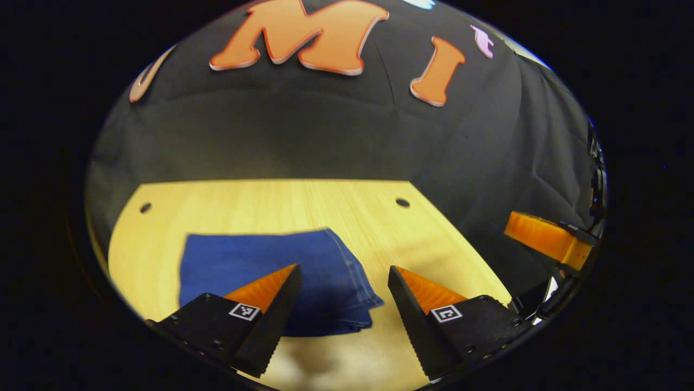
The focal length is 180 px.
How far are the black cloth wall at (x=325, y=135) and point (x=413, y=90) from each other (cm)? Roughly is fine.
Just about 30 cm.

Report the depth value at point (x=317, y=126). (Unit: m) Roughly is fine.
0.43 m or so.

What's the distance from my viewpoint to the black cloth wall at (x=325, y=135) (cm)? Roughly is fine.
Looks like 45 cm.

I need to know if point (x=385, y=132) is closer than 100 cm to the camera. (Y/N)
Y

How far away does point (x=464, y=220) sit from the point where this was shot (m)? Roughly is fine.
Around 0.77 m.

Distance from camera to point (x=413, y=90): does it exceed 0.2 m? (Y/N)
Y

